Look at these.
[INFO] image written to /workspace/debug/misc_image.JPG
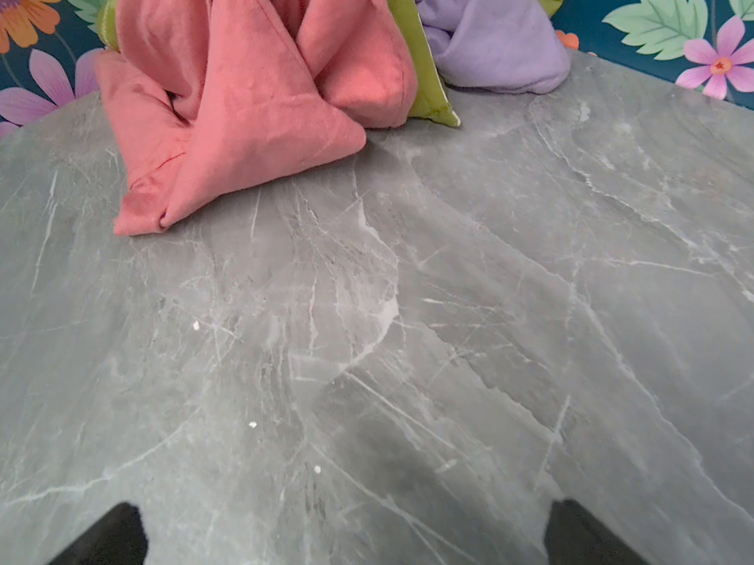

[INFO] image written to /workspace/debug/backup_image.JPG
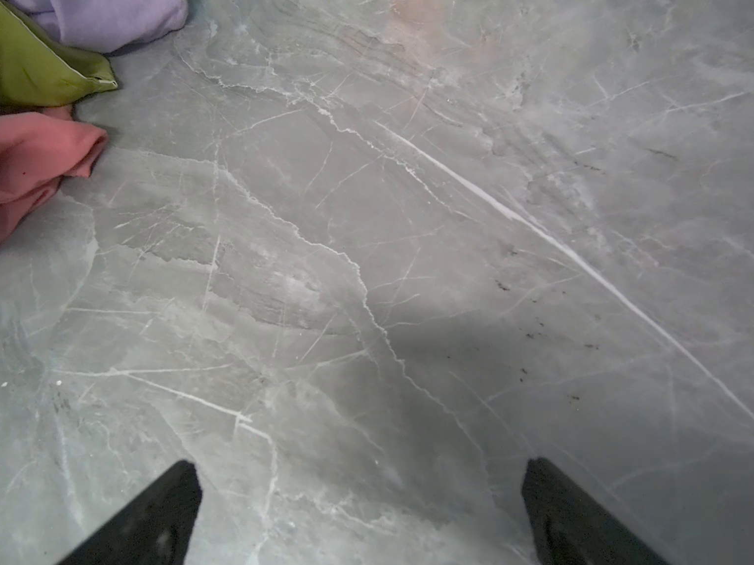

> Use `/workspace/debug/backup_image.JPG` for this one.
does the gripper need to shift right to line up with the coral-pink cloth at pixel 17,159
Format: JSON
{"result": false}
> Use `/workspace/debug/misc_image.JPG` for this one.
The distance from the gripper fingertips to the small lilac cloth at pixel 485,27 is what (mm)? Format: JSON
{"result_mm": 319}
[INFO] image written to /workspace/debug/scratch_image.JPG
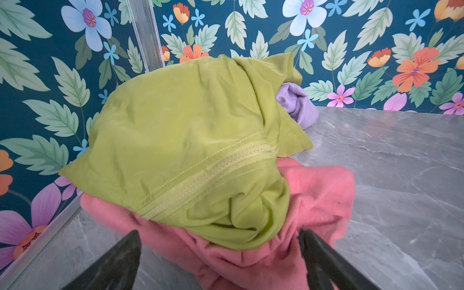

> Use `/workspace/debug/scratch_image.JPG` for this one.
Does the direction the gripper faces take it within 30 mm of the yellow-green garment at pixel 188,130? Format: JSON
{"result": false}
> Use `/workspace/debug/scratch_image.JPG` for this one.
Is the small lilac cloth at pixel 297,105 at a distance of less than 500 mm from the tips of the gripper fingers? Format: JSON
{"result": true}
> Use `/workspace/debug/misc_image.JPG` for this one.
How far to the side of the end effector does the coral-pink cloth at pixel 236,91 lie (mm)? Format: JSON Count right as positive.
{"right_mm": -60}
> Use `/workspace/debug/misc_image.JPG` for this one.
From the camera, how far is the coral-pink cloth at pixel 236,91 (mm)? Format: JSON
{"result_mm": 243}
